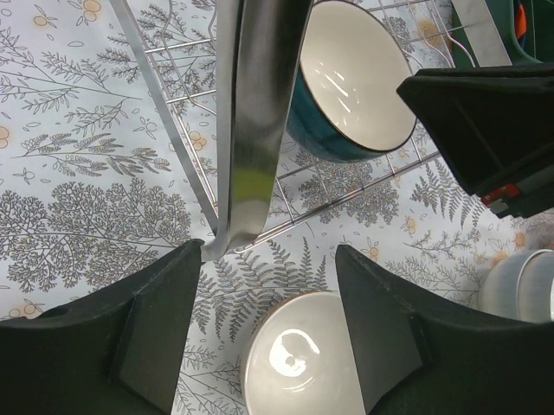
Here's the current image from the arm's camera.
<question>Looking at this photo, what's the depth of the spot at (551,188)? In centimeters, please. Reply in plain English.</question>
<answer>Relative to the camera, the spot at (551,188) sits at a depth of 16 cm.</answer>
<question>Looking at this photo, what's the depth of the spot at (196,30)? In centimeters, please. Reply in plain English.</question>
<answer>Relative to the camera, the spot at (196,30) sits at a depth of 31 cm.</answer>
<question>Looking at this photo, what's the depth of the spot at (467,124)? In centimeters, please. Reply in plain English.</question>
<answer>Relative to the camera, the spot at (467,124) sits at a depth of 19 cm.</answer>
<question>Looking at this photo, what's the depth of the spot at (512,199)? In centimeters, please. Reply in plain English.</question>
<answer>Relative to the camera, the spot at (512,199) sits at a depth of 18 cm.</answer>
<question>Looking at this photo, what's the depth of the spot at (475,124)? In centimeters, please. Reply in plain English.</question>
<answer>Relative to the camera, the spot at (475,124) sits at a depth of 19 cm.</answer>
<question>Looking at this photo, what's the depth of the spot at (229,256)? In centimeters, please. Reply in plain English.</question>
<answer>Relative to the camera, the spot at (229,256) sits at a depth of 30 cm.</answer>
